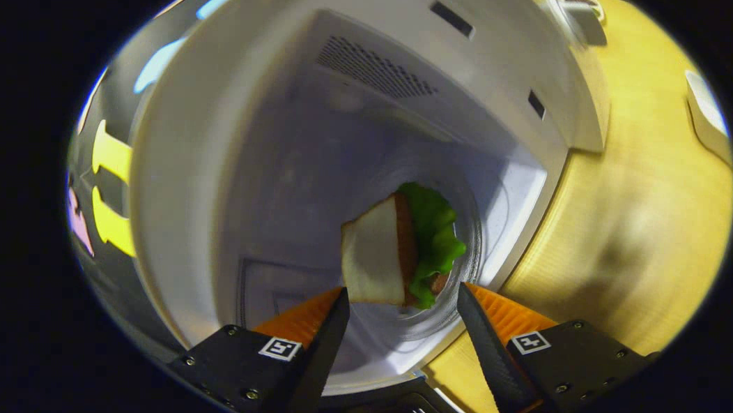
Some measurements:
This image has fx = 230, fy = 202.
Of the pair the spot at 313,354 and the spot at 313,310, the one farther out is the spot at 313,310.
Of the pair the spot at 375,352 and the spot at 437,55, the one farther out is the spot at 375,352.
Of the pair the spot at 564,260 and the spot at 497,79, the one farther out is the spot at 564,260.
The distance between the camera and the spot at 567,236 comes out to 5.4 inches.
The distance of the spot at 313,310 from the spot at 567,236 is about 8.5 inches.
